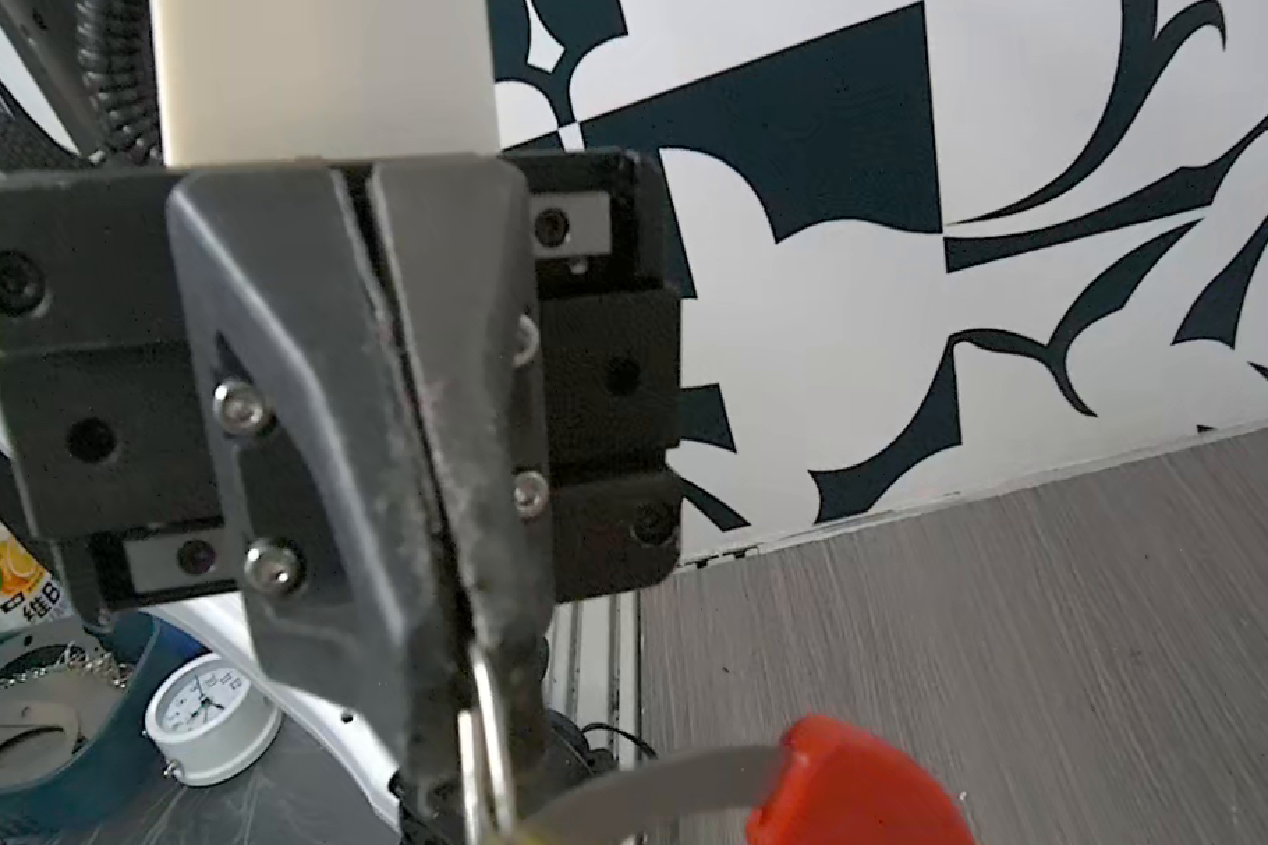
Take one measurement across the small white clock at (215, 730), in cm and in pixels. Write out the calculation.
Real size ≈ 8.9 cm
Opposite edges: (165, 680), (249, 764)
Apparent size = √((249 − 165)² + (764 − 680)²) = 119 px
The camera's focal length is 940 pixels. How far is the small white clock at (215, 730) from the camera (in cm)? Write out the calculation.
Distance = focal length × real size ÷ apparent size = 940 × 8.9 ÷ 119 = 70.3 cm
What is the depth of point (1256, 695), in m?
0.48
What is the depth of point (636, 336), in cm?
16.2
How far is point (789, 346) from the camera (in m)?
0.66
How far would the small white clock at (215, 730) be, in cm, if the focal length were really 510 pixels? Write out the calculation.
Distance = focal length × real size ÷ apparent size = 510 × 8.9 ÷ 119 = 38.1 cm
